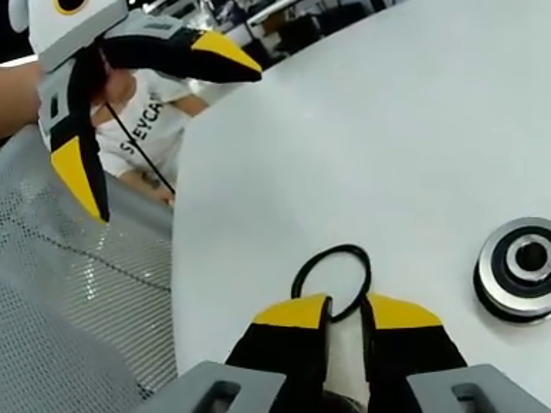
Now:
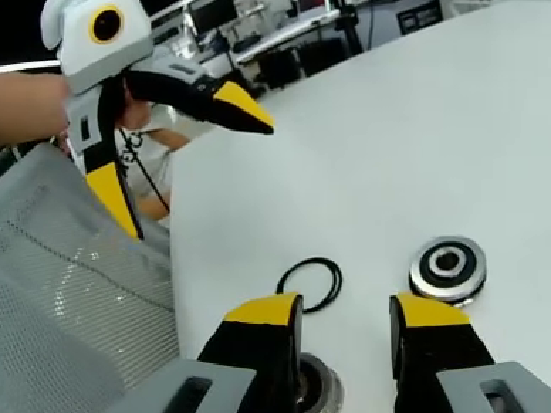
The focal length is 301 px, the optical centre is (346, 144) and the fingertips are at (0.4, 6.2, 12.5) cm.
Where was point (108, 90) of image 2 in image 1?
[82, 62]
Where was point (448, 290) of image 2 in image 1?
[532, 301]
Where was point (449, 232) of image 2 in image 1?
[518, 213]
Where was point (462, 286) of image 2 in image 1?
[549, 297]
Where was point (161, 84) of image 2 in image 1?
[137, 46]
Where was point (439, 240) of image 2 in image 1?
[516, 225]
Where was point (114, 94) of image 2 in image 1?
[91, 66]
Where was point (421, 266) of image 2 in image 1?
[494, 261]
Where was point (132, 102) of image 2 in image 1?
[113, 73]
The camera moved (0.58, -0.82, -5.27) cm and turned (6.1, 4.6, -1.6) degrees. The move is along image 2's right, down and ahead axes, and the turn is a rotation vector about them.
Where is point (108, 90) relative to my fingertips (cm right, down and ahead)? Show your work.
In image 1: (82, 62)
Lens distortion: too large to triangulate
Depth by eye ≈ 17.0 cm
Right of the camera ≈ -17.7 cm
Down from the camera ≈ -4.1 cm
Offset = (right, down, depth) - fingertips = (-17.7, -4.1, 17.0) - (0.4, 6.2, 12.5) = (-18.1, -10.3, 4.5) cm
Is that point where the fingertips would close? no
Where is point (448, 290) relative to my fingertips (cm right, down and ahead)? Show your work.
In image 1: (532, 301)
Lens distortion: too large to triangulate
Depth by eye ≈ 13.1 cm
Right of the camera ≈ 5.0 cm
Down from the camera ≈ 7.2 cm
Offset = (right, down, depth) - fingertips = (5.0, 7.2, 13.1) - (0.4, 6.2, 12.5) = (4.6, 1.0, 0.6) cm
Is that point where the fingertips would close? maybe
